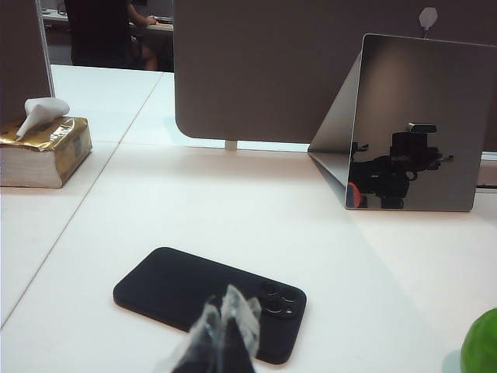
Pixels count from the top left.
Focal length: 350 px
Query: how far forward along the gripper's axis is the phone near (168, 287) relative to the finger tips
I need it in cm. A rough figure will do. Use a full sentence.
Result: Only counting the approach direction, the phone near (168, 287) is forward of the fingertip plane by 17 cm.
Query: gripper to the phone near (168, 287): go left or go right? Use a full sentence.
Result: The lateral correction needed for the phone near (168, 287) is to the left.
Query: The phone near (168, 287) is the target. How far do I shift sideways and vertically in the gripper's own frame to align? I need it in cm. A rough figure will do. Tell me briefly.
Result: Go 7 cm to the left and 16 cm down.
